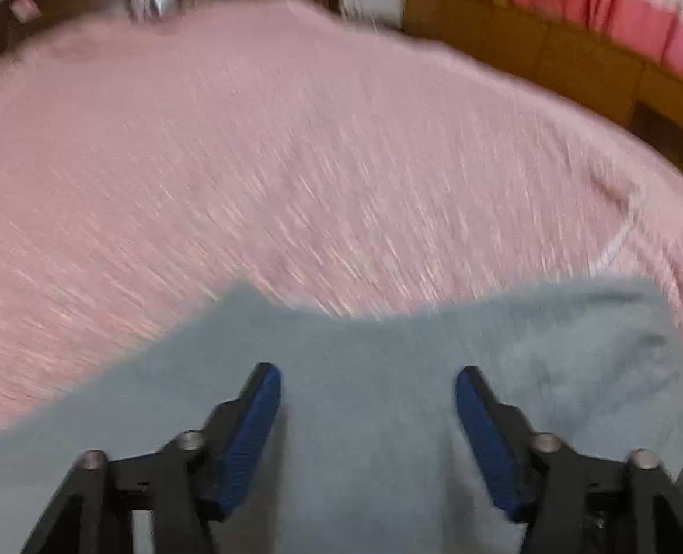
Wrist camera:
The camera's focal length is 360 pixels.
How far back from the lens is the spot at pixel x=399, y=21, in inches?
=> Approximately 94.1 inches
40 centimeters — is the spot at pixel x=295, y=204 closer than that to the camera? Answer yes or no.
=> Yes
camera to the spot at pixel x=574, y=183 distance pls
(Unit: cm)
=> Approximately 33.4 centimeters
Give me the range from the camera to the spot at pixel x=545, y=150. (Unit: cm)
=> Approximately 38.7 centimeters
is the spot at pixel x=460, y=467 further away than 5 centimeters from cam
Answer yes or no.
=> Yes
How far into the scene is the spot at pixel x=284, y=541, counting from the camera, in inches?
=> Approximately 4.2 inches
